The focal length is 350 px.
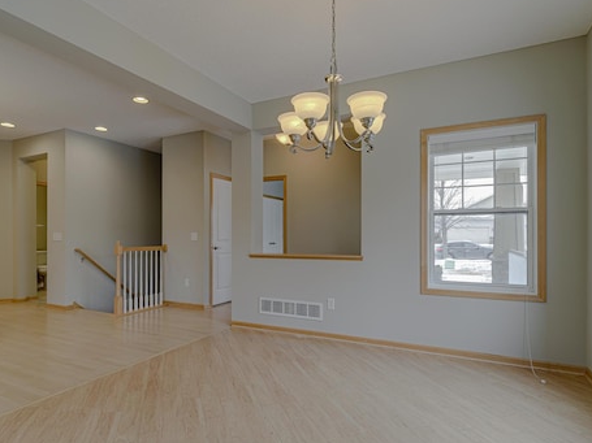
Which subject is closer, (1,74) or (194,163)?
(1,74)

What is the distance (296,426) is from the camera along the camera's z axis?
209 cm

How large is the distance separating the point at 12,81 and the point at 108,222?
9.52 ft

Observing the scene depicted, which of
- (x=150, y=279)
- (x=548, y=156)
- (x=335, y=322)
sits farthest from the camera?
(x=150, y=279)

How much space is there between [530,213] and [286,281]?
250 centimetres

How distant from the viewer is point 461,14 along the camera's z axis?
9.03ft

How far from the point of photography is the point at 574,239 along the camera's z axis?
300 cm

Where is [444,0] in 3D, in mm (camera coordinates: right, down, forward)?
(1023, -1528, 2575)

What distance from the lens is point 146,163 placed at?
692 cm

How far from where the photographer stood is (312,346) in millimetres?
3660

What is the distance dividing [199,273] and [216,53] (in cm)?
336

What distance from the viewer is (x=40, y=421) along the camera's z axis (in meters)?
2.09

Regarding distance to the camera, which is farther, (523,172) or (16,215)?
(16,215)

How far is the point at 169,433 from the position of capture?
1996 millimetres

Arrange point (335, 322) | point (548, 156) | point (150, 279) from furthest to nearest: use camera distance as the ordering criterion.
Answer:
point (150, 279) → point (335, 322) → point (548, 156)

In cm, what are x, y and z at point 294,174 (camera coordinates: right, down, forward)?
(-3, -79, 609)

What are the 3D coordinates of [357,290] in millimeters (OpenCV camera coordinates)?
(647, 743, 3787)

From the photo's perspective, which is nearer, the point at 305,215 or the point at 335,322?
the point at 335,322

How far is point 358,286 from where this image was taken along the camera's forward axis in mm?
3784

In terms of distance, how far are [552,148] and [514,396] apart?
203 centimetres

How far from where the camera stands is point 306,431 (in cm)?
204

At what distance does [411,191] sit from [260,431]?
2568 mm

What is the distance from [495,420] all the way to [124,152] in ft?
21.6
